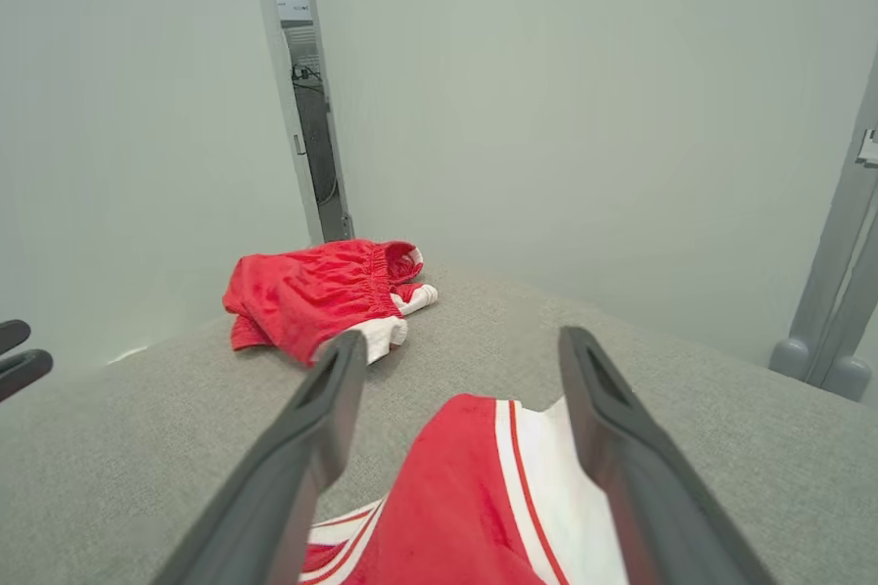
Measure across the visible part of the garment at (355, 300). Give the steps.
Physical span: about 19.4 cm
Opposite edges: (224, 305), (436, 298)
Span in pixels = sqrt((436 - 224)^2 + (305 - 298)^2) = 212 px
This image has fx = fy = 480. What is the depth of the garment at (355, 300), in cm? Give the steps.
Distance from the camera = focal length * physical span / span in pixels = 480 * 19.4 / 212 = 43.9 cm
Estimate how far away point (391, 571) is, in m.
0.217
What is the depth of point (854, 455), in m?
0.294
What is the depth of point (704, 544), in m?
0.061
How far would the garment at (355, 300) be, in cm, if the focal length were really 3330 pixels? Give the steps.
Distance from the camera = focal length * physical span / span in pixels = 3330 * 19.4 / 212 = 304.7 cm
